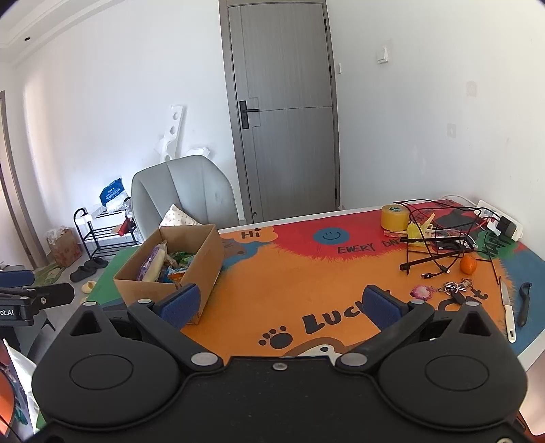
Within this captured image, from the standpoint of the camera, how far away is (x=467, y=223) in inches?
23.89

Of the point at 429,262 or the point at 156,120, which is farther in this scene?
the point at 156,120

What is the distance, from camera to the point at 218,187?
109.8 cm

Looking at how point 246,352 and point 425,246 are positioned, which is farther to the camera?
point 425,246

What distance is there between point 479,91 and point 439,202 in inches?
16.69

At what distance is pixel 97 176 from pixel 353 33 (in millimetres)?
2337

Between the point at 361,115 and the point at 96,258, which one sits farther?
the point at 96,258

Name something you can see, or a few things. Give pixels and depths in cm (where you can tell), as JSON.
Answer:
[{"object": "box", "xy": [204, 258], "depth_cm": 44.6}, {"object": "mat", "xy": [272, 279], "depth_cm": 50.7}, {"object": "knife", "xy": [507, 311]}, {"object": "tape roll", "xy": [394, 217], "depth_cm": 61.0}]

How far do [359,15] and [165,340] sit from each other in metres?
1.749

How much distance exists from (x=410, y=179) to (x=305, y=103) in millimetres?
1149

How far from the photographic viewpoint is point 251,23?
59.24 inches

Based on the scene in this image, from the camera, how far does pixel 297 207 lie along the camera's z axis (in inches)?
88.74

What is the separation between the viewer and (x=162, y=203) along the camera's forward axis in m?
0.997

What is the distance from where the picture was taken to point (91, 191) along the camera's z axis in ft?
6.157

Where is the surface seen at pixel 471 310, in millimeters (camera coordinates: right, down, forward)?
(71, 32, 70)

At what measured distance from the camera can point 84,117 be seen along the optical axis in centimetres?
157.8

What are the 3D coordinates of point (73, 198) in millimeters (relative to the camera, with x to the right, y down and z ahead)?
(-2020, -254, 1867)

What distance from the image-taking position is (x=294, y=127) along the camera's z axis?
1936mm
